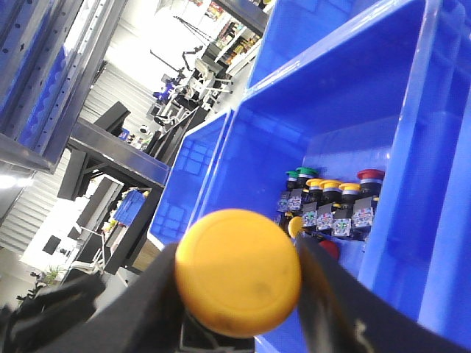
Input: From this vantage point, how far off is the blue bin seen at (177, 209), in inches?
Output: 42.3
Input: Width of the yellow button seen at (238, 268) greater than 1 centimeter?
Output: Yes
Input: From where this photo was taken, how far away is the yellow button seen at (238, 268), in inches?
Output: 3.8
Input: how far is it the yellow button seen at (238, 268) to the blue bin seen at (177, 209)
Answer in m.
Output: 0.999
